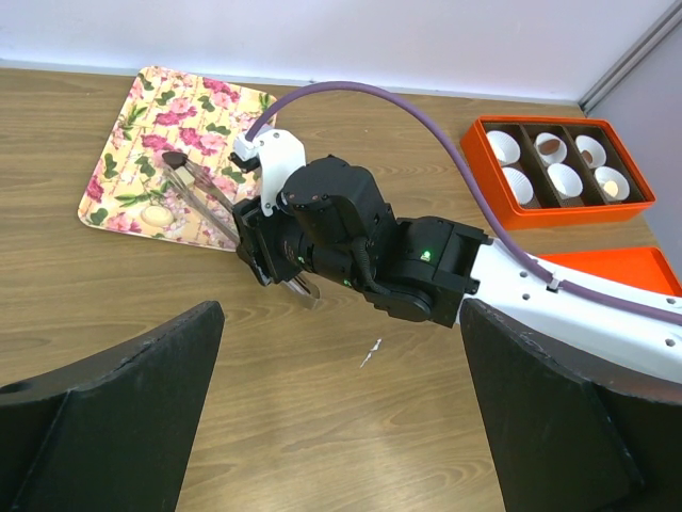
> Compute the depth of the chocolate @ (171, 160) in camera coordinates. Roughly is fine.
Close to 22 inches.
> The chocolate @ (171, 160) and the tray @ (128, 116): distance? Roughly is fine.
Somewhere around 4 inches.
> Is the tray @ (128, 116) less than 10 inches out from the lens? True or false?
false
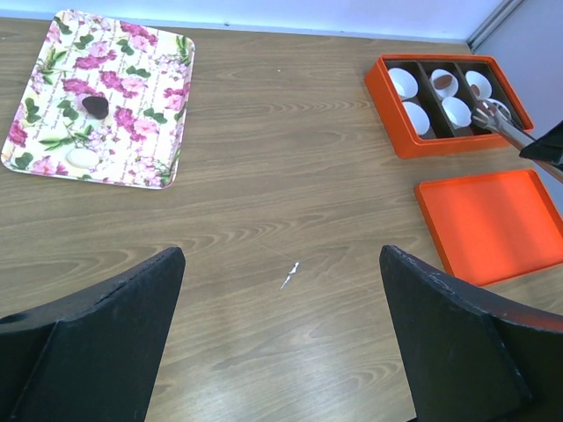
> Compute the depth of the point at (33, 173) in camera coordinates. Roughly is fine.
Close to 17 inches.
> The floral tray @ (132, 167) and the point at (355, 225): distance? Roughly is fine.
Somewhere around 14 inches.
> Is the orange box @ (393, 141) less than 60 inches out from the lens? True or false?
true
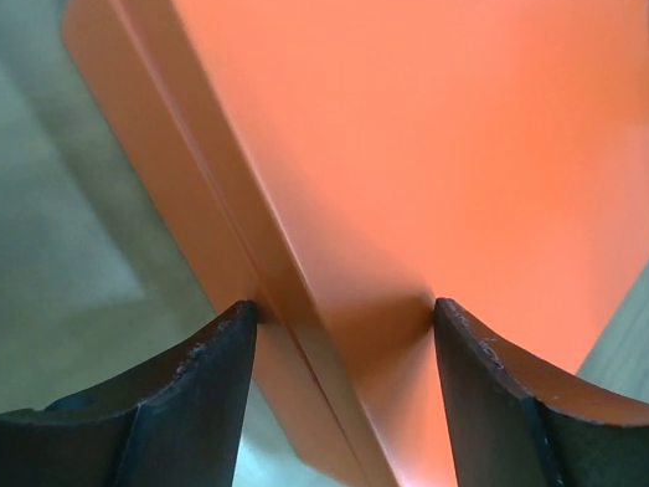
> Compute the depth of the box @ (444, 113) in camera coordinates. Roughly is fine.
Close to 6 inches.
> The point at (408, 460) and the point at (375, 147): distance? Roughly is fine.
Somewhere around 4 inches.
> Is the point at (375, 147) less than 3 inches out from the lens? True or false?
false
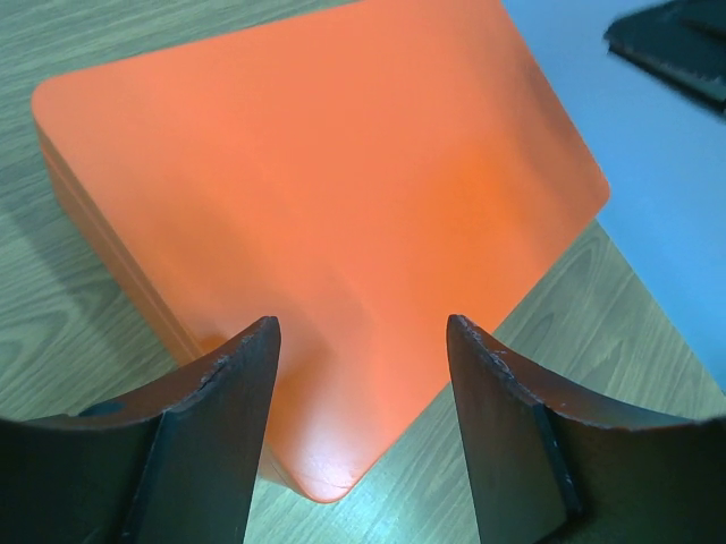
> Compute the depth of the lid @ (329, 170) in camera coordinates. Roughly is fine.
Close to 9 inches.
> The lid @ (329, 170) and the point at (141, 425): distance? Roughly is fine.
Somewhere around 7 inches.
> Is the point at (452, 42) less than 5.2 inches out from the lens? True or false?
false
